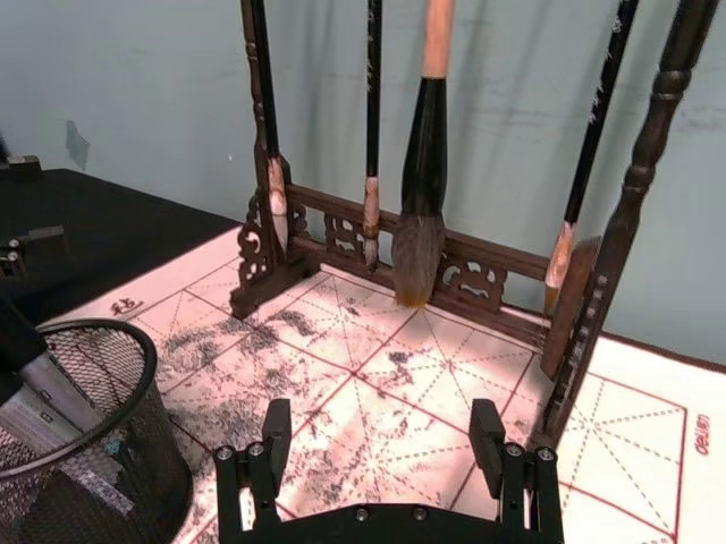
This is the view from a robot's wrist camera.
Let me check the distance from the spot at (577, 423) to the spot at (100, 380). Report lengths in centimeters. 29 cm
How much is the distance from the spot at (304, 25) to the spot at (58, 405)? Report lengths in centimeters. 36 cm
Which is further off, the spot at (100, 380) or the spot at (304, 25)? the spot at (304, 25)
